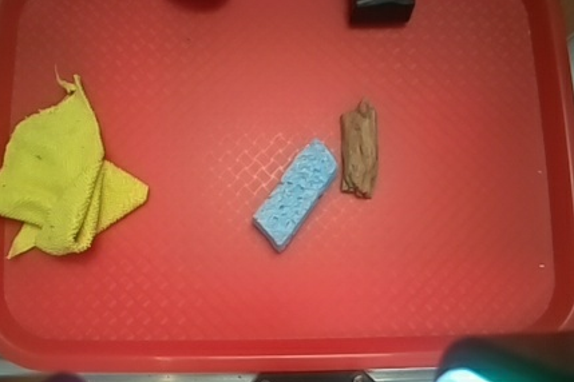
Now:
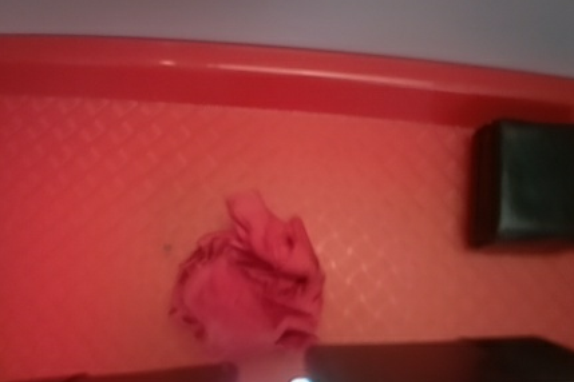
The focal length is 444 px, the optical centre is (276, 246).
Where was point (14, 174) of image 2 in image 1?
[99, 12]
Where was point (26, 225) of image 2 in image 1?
[109, 37]
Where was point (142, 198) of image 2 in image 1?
[171, 17]
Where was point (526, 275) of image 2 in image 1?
[384, 39]
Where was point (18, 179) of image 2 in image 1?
[102, 15]
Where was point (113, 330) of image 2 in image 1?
[162, 84]
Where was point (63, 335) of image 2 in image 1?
[135, 90]
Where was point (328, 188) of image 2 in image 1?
[271, 4]
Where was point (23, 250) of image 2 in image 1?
[109, 49]
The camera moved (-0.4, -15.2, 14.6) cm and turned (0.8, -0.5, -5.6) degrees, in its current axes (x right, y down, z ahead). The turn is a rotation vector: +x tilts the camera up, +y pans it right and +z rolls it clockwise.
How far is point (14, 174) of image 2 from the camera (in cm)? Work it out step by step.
Same point in image 1: (99, 12)
Lens distortion: too large to triangulate
Depth by eye ≈ 17.4 cm
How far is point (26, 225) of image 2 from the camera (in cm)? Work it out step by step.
Same point in image 1: (109, 37)
Lens distortion: too large to triangulate
Depth by eye ≈ 17.2 cm
